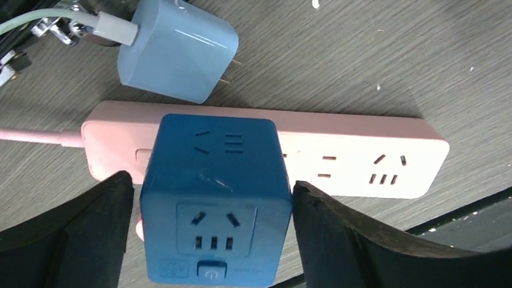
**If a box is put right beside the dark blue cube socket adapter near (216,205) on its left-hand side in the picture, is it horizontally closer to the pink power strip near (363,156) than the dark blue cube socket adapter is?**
No

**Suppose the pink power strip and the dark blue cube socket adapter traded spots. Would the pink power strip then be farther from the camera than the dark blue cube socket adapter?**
No

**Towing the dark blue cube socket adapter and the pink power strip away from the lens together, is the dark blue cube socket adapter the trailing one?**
Yes

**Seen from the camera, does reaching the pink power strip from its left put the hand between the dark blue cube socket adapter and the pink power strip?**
Yes

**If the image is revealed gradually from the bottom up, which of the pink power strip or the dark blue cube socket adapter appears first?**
The dark blue cube socket adapter

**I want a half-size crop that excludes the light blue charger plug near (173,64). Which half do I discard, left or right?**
Left

